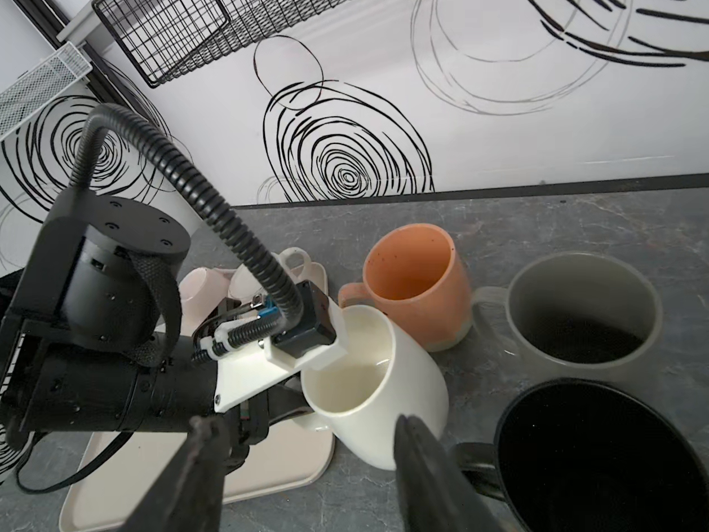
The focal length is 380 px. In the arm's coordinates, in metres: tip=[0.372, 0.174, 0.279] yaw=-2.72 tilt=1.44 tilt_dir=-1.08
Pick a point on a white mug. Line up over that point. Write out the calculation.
White mug: at (383, 392)
Spot straight below the gripper: below the picture
Gap right in the picture ≈ -0.015 m
Gap up in the picture ≈ 0.084 m
Picture right, in the arm's axes = (cos(yaw), sin(yaw)) = (cos(-2.72), sin(-2.72)) = (-0.912, -0.409)
Picture up, in the arm's axes = (-sin(yaw), cos(yaw)) = (0.409, -0.912)
Move = gap right × picture right + gap up × picture up = -0.015 × (-0.912, -0.409) + 0.084 × (0.409, -0.912) = (0.048, -0.070) m
Target = tip + move = (0.372, 0.174) + (0.048, -0.070) = (0.420, 0.104) m
Length of the move = √(0.048² + (-0.070)²) = 0.085 m
Lined up before the move (within 0.02 m)? 0.085 ≥ 0.02, so no
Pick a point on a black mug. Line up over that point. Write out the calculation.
Black mug: at (600, 469)
Spot straight below the gripper: below the picture
Gap right in the picture ≈ 0.089 m
Gap up in the picture ≈ 0.067 m
Picture right, in the arm's axes = (cos(yaw), sin(yaw)) = (cos(-2.72), sin(-2.72)) = (-0.912, -0.409)
Picture up, in the arm's axes = (-sin(yaw), cos(yaw)) = (0.409, -0.912)
Move = gap right × picture right + gap up × picture up = 0.089 × (-0.912, -0.409) + 0.067 × (0.409, -0.912) = (-0.054, -0.098) m
Target = tip + move = (0.372, 0.174) + (-0.054, -0.098) = (0.318, 0.076) m
Length of the move = √((-0.054)² + (-0.098)²) = 0.112 m
Lined up before the move (within 0.02 m)? 0.112 ≥ 0.02, so no
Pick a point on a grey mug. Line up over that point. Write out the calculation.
Grey mug: at (581, 316)
Spot straight below the gripper: below the picture
Gap right in the picture ≈ 0.123 m
Gap up in the picture ≈ 0.142 m
Picture right, in the arm's axes = (cos(yaw), sin(yaw)) = (cos(-2.72), sin(-2.72)) = (-0.912, -0.409)
Picture up, in the arm's axes = (-sin(yaw), cos(yaw)) = (0.409, -0.912)
Move = gap right × picture right + gap up × picture up = 0.123 × (-0.912, -0.409) + 0.142 × (0.409, -0.912) = (-0.054, -0.180) m
Target = tip + move = (0.372, 0.174) + (-0.054, -0.180) = (0.318, -0.006) m
Length of the move = √((-0.054)² + (-0.180)²) = 0.188 m
Lined up before the move (within 0.02 m)? 0.188 ≥ 0.02, so no
